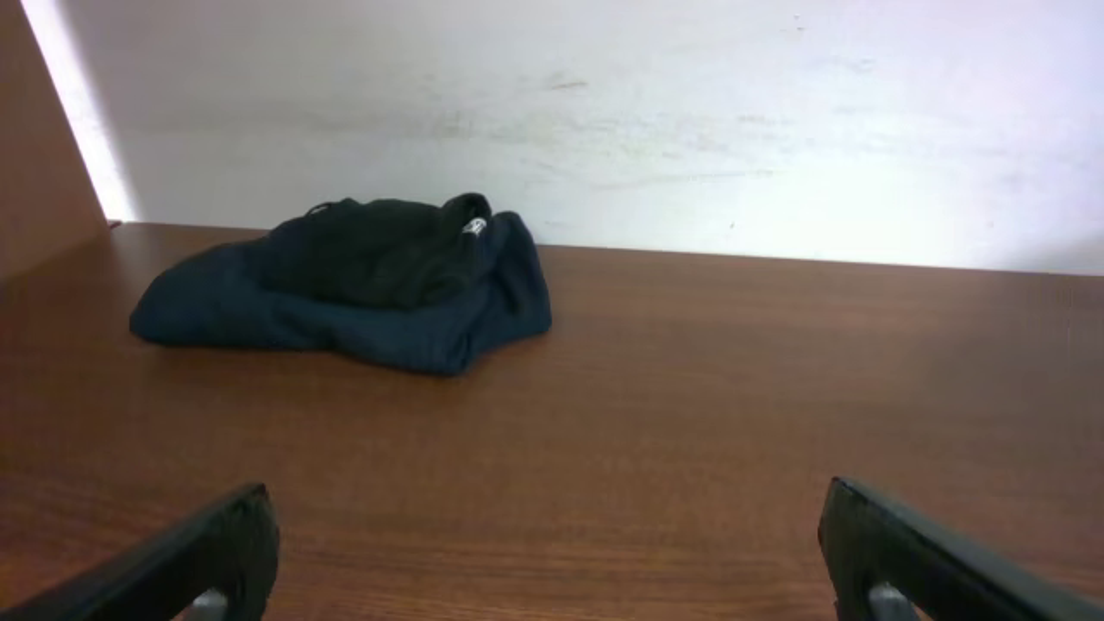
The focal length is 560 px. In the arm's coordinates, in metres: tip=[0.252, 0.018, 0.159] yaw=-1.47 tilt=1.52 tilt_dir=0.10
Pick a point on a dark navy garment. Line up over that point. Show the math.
Dark navy garment: pixel (204, 307)
Going straight down, the gripper lands: below the image
Gap right in the image ≈ -0.254 m
Gap up in the image ≈ 0.293 m
Image right, in the arm's axes = (cos(yaw), sin(yaw)) = (cos(-1.47), sin(-1.47)) = (0.101, -0.995)
Image up, in the arm's axes = (-sin(yaw), cos(yaw)) = (0.995, 0.101)
Move = gap right * image right + gap up * image up = -0.254 * (0.101, -0.995) + 0.293 * (0.995, 0.101) = (0.266, 0.282) m
Target = tip + move = (0.252, 0.018) + (0.266, 0.282) = (0.518, 0.300) m
Distance to move = sqrt(0.266^2 + 0.282^2) = 0.388 m
Already lined up (within 0.02 m)? 0.388 >= 0.02, so no
